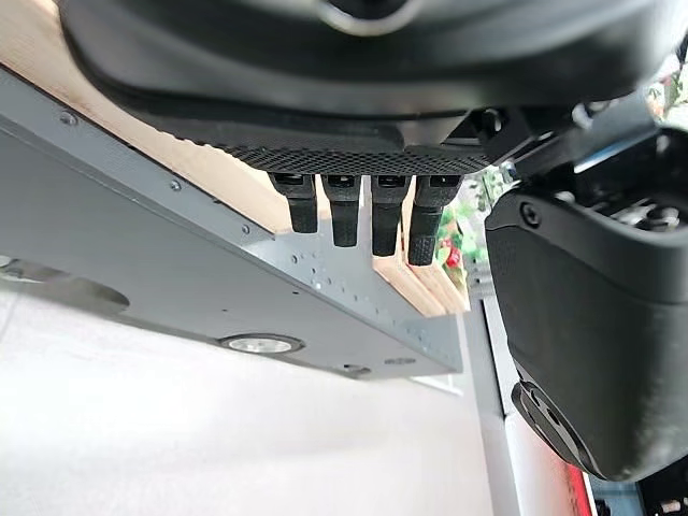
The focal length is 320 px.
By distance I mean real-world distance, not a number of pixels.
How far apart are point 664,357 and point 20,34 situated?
1.145ft

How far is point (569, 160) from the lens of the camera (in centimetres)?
6.1

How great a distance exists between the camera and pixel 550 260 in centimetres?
7.2

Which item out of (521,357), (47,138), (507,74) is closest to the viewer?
(507,74)

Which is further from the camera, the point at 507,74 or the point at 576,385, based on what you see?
the point at 576,385

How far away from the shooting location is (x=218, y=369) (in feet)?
2.431

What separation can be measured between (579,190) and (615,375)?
0.133 feet

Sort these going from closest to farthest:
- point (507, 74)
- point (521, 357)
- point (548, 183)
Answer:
point (507, 74), point (548, 183), point (521, 357)

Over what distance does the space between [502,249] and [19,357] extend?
667mm

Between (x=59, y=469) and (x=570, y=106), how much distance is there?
0.723 metres

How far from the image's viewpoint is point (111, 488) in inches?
20.78

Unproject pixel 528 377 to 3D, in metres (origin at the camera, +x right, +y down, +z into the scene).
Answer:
(0.051, 0.033, 0.099)

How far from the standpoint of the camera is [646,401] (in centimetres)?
6.8

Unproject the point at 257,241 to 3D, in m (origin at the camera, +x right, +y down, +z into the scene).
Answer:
(-0.120, -0.032, 0.384)

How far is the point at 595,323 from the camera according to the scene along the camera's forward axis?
6.8 cm

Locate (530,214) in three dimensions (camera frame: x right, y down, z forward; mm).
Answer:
(38, -12, 74)

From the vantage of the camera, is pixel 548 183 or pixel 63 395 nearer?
pixel 548 183

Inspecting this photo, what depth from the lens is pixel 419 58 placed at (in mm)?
47

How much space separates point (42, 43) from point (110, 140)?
0.233 feet

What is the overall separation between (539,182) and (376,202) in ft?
0.259

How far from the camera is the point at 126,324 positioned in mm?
595

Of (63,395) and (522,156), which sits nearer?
(522,156)

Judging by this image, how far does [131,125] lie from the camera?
0.849 ft
